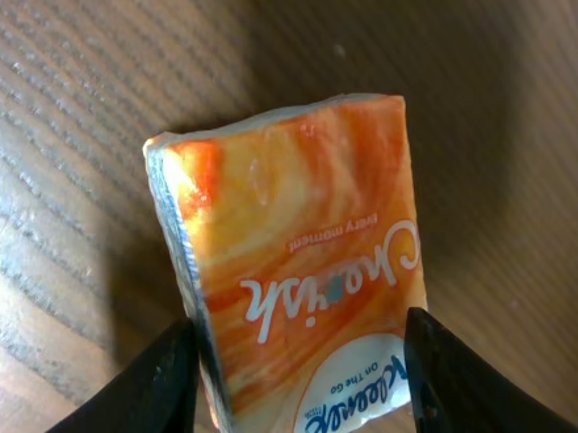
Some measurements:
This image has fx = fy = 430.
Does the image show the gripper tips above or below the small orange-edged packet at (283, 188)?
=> below
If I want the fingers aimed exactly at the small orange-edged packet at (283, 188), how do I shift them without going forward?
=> left by 0.001 m and up by 0.039 m
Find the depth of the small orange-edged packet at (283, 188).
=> around 0.080 m
